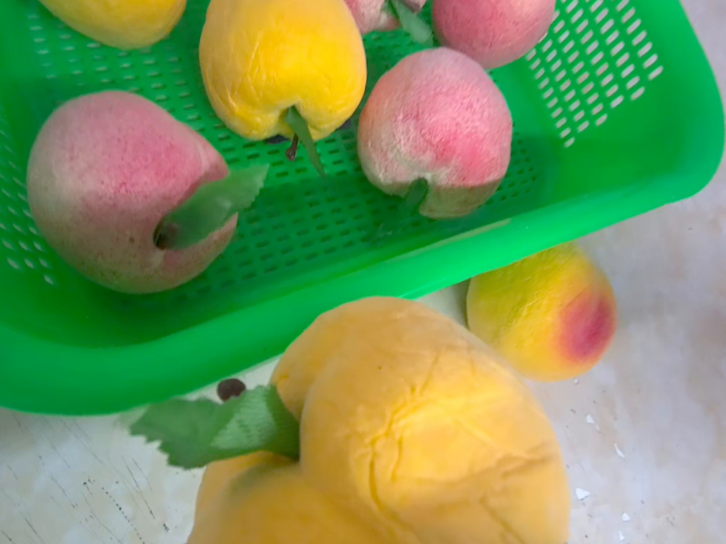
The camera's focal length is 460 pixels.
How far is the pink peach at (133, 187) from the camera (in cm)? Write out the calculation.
True size ≈ 6.3 cm
Edge pixels: (76, 268), (180, 122)
Size in the image = √((180 - 76)² + (268 - 122)²) = 179 px
Distance from the camera = focal length × true size / size in the image = 460 × 6.3 / 179 = 16.2 cm
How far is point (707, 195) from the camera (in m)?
0.386
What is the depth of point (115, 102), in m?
0.160
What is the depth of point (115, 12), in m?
0.194
